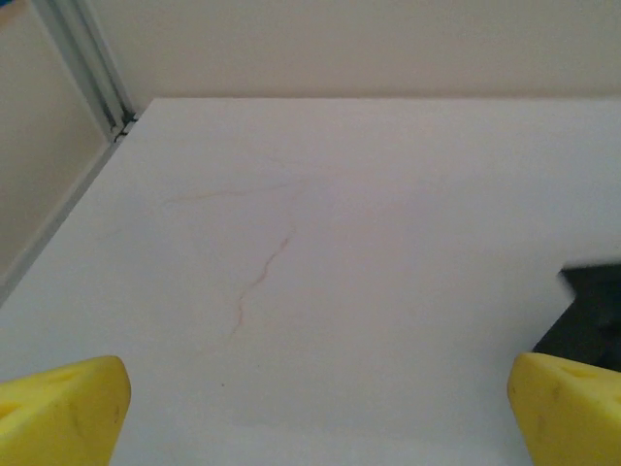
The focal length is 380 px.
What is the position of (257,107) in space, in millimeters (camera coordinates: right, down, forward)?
(-64, -150, 456)

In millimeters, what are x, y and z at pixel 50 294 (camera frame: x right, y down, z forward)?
(-200, 48, 291)

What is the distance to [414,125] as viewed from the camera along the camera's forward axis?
41.0 centimetres

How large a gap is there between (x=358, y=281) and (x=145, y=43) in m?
0.40

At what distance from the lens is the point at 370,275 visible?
11.20 inches

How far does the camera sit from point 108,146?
0.48 m

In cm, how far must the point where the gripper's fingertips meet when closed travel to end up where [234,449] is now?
15.3

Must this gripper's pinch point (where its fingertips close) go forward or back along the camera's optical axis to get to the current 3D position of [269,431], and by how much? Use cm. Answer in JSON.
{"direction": "forward", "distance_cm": 12.4}

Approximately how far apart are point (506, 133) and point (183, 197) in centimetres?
33.0

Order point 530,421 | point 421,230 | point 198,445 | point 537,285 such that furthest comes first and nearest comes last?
point 421,230
point 537,285
point 198,445
point 530,421

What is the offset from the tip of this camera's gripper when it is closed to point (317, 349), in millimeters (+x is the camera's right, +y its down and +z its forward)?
(3, 42, 155)

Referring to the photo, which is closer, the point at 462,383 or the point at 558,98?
the point at 462,383

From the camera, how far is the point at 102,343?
261 millimetres

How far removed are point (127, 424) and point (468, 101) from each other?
44.6 centimetres

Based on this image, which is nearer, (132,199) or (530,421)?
(530,421)

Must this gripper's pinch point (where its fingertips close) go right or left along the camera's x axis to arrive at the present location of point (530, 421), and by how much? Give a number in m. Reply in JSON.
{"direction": "right", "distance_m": 0.048}

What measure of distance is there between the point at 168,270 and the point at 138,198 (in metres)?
0.10

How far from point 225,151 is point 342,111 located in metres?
0.14

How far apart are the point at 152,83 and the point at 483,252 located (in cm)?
44.8

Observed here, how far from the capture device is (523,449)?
0.20 meters

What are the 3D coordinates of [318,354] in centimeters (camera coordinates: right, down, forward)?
(0.5, 7.9, 24.6)

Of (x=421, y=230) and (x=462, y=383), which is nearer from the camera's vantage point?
(x=462, y=383)

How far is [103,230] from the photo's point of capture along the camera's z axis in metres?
0.33

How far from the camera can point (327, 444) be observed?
0.21 metres

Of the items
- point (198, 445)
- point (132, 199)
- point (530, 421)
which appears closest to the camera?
point (530, 421)

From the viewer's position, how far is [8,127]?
366mm

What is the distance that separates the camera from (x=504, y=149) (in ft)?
1.22
